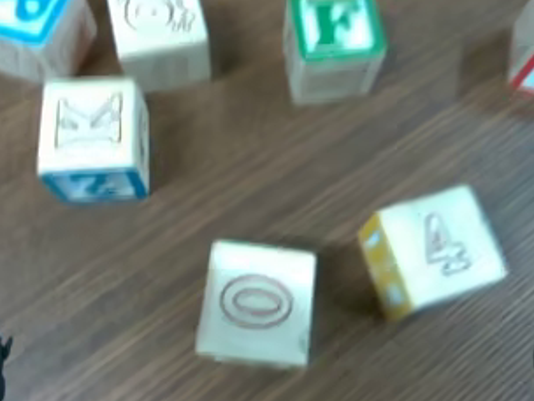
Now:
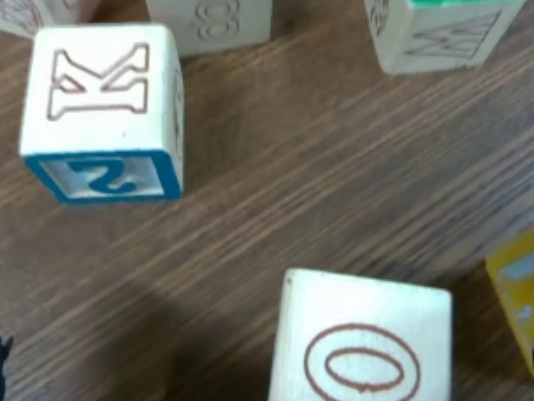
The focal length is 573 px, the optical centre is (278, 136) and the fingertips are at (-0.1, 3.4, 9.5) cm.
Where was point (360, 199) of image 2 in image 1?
[274, 195]
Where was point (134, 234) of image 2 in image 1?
[115, 223]
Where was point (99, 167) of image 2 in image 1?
[90, 178]
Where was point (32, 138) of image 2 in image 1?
[45, 161]
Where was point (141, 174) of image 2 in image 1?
[119, 182]
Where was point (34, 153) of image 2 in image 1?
[46, 172]
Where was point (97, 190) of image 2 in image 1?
[89, 193]
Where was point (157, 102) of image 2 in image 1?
[128, 135]
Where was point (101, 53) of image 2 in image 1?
[89, 101]
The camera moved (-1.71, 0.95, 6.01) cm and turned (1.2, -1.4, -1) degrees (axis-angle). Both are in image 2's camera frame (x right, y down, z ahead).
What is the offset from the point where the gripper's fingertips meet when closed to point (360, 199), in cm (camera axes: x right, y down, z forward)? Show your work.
In image 1: (274, 195)
Lens distortion: small
Without the rotation = (274, 195) rotated by (-1.2, 1.4, 1) degrees = (287, 207)
Disparity in x = 287 - 360 = -73 px
Pixels from centre = 287 - 278 = 9 px
Depth = (focal length * move right - pixels from centre * move ahead) / disparity = (573 * (-1.71) - 9 * 6.01) / (-73) = (-979.83 - 54.09) / (-73) = -1033.92 / (-73) = 14.2 cm
Right of the camera = (x - centre x) * depth / focal length = (360 - 278) * 14.2 / 573 = 2.0 cm
Down from the camera = (y - centre y) * depth / focal length = (199 - 136) * 14.2 / 573 = 1.6 cm
Offset = (right, down, depth) - fingertips = (2.0, 1.6, 14.2) - (-0.1, 3.4, 9.5) = (2.1, -1.8, 4.7) cm
Between the fingers? no
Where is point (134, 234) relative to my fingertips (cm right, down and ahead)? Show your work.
In image 1: (115, 223)
Lens distortion: small
Without the rotation = (115, 223) rotated by (-1.2, 1.4, 1) degrees = (128, 232)
Disparity in x = 128 - 134 = -6 px, too small to triangulate
Depth ~ 13.6 cm
Right of the camera = (x - centre x) * depth / focal length = (134 - 278) * 13.6 / 573 = -3.4 cm
Down from the camera = (y - centre y) * depth / focal length = (234 - 136) * 13.6 / 573 = 2.3 cm
Offset = (right, down, depth) - fingertips = (-3.4, 2.3, 13.6) - (-0.1, 3.4, 9.5) = (-3.3, -1.1, 4.1) cm
Between the fingers? no
